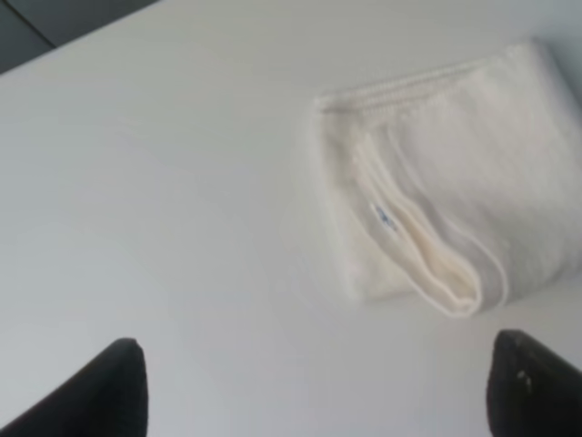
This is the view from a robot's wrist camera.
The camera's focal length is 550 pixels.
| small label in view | yes |
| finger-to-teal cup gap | no teal cup visible |
